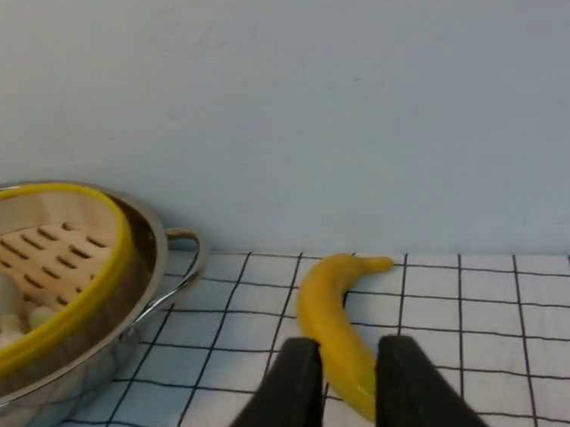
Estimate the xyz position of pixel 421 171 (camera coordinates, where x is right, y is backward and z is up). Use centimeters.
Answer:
(11.6, -58.0, 3.6)

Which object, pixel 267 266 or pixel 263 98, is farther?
pixel 267 266

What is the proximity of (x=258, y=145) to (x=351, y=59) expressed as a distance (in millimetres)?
111

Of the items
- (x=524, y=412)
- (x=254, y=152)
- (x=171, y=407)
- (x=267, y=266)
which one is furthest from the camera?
(x=267, y=266)

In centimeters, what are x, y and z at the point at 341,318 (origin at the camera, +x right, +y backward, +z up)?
(4.3, -52.3, -8.0)

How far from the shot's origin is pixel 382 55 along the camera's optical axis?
52.7 cm

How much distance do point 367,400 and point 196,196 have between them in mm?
254

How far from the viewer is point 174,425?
487mm

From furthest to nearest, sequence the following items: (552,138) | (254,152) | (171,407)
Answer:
(254,152) → (552,138) → (171,407)

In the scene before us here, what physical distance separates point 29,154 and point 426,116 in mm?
345

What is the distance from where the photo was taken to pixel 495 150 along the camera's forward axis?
559mm

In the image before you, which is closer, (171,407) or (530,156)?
(171,407)

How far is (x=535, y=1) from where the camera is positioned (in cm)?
48.7

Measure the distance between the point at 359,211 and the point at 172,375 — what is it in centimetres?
21.3

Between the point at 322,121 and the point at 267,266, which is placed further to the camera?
the point at 267,266

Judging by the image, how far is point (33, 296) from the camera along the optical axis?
55.3 centimetres

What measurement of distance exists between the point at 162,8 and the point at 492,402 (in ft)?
1.238

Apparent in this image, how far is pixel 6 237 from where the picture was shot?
0.616m

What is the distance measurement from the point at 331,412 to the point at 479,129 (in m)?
0.252

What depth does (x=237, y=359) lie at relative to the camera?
538mm

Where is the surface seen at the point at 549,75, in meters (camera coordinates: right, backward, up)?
(0.202, -0.516, 0.106)

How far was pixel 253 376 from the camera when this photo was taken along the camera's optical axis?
0.520m

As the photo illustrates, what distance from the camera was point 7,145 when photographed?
0.616 meters
